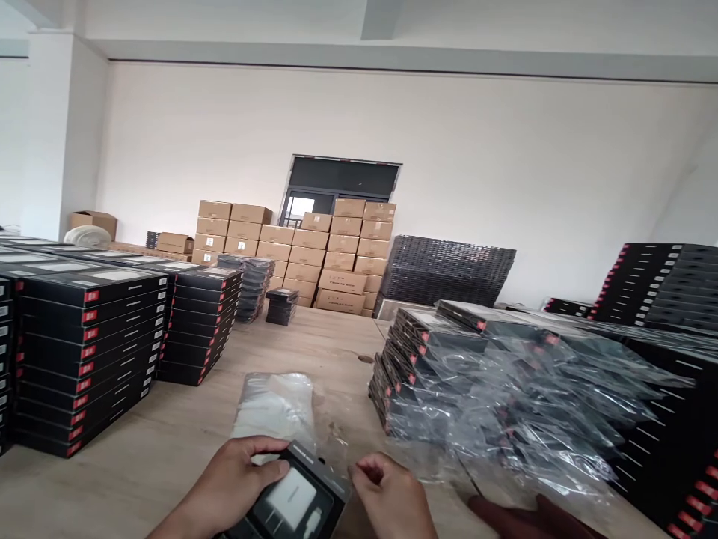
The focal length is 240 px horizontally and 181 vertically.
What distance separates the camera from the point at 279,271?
2.347m

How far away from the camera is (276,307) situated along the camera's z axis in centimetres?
92.2

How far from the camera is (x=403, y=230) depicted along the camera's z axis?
2651 mm

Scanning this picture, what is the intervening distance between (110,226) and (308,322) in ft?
11.239

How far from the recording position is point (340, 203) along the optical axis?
7.148ft

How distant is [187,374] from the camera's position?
46.2cm

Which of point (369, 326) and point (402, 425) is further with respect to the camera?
point (369, 326)

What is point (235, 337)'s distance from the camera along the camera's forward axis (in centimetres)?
75.1

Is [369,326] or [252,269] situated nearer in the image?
[252,269]

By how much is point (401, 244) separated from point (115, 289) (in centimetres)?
253.8

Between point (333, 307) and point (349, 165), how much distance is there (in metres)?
1.945

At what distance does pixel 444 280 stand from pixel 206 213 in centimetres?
266.3

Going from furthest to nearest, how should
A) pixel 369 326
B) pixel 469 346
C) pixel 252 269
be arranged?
1. pixel 369 326
2. pixel 252 269
3. pixel 469 346

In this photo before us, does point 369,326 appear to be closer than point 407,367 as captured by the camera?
No

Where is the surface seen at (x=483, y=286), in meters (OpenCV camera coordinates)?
(1.120, 0.215, 2.690)

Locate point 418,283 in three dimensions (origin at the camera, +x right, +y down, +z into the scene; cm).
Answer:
(53.7, 18.0, 257.3)

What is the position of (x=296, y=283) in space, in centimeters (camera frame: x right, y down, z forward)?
(-65.6, 20.6, 246.4)

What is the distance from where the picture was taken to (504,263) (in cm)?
286.2

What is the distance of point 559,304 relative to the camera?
132.6cm

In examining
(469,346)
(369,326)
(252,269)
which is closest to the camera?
(469,346)

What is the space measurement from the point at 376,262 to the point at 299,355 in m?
1.801

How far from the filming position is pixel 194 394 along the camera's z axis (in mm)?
442

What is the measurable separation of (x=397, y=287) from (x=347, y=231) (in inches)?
35.24
